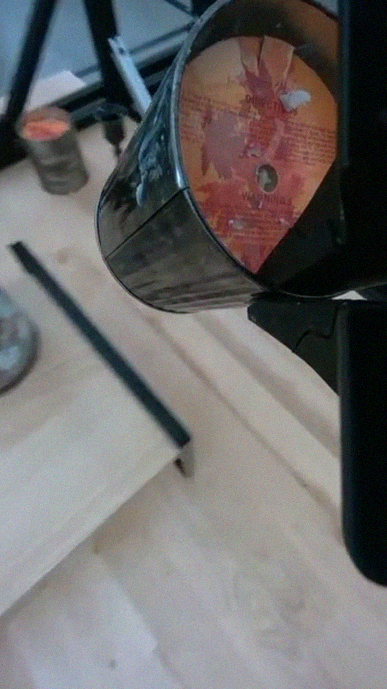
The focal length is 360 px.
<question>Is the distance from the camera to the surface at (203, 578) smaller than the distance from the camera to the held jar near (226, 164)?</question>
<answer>no</answer>
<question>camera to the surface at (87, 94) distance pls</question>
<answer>0.649 meters</answer>
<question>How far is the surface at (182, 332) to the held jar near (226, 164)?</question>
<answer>0.336 meters</answer>
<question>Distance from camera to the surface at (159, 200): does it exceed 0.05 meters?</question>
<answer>yes</answer>
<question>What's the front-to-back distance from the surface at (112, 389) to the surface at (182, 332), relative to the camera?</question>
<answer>0.186 meters</answer>
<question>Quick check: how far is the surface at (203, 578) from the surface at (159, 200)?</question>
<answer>0.346 meters</answer>
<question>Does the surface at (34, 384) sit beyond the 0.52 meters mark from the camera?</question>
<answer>no</answer>
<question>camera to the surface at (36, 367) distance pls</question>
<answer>0.264 meters</answer>
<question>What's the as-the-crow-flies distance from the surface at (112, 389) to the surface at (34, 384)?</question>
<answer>0.057 meters</answer>
